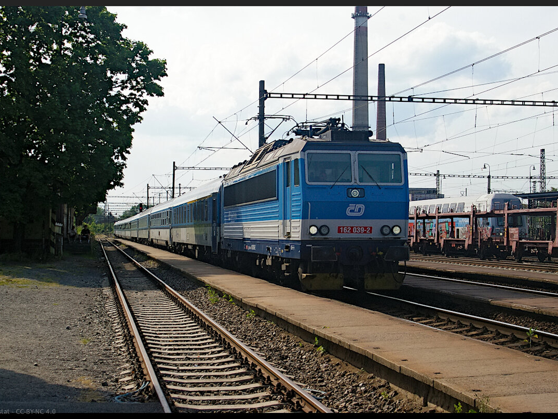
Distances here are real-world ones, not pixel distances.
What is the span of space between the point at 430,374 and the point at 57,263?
75.2 ft

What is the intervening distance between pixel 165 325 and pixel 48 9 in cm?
1702

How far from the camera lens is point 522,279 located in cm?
1620

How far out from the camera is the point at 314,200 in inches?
489

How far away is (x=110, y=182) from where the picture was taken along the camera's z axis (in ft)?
92.7

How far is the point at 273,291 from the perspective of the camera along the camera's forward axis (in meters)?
13.8

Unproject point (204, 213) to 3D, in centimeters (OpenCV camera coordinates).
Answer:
(-300, 16, 2368)

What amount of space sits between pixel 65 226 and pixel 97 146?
1950cm

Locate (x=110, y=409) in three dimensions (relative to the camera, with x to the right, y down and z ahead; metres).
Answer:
(-1.65, 1.96, 5.73)

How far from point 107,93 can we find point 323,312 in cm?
1944

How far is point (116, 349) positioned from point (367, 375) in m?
4.16

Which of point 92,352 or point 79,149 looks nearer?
point 92,352

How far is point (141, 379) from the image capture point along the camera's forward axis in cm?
711

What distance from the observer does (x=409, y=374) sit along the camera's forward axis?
239 inches

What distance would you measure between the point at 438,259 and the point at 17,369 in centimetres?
2322

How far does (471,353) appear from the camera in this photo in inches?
281

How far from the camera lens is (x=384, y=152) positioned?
13.2 m

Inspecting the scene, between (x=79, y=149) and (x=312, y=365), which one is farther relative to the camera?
(x=79, y=149)

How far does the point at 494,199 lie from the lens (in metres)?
35.6

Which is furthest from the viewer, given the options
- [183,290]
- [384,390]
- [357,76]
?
[357,76]

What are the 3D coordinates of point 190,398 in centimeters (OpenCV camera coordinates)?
(-93, 200, 621)

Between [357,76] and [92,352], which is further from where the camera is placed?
[357,76]

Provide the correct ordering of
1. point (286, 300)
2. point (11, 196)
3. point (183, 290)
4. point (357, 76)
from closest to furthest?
point (286, 300) → point (183, 290) → point (11, 196) → point (357, 76)
